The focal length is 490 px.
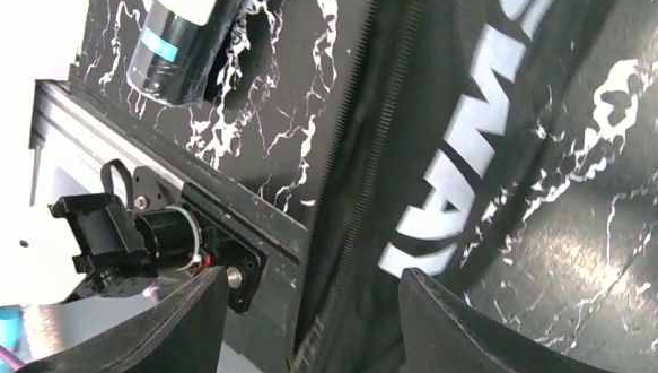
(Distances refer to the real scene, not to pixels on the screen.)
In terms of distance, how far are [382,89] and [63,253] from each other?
281 millimetres

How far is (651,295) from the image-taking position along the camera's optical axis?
0.28 metres

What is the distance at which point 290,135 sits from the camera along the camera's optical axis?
419mm

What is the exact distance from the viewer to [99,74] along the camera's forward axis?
0.56 m

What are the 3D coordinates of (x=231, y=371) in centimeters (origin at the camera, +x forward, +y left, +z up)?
(48.5, 9.9, -18.9)

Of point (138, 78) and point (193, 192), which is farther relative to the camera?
point (193, 192)

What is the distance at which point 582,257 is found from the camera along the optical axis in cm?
30.2

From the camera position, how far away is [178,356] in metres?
0.10

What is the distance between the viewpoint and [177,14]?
395mm

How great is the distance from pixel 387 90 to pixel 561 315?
0.21 meters

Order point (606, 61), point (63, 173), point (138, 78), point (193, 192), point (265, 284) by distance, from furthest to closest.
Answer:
point (63, 173), point (193, 192), point (265, 284), point (138, 78), point (606, 61)

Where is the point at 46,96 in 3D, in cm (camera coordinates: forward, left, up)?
(63.4, 37.0, 11.7)

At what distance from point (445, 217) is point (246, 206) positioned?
0.25 metres

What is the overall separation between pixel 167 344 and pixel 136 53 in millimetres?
389

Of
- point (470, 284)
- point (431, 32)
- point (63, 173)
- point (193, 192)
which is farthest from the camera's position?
point (63, 173)

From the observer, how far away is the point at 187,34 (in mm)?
403

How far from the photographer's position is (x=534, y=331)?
12.63 inches

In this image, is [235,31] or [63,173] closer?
[235,31]

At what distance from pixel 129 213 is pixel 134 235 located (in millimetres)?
23

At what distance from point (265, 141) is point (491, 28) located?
0.26 meters

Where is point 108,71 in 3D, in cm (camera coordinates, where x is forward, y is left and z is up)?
(55.6, 25.1, 13.0)

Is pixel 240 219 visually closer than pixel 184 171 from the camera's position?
Yes

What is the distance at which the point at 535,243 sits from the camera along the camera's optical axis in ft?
1.04
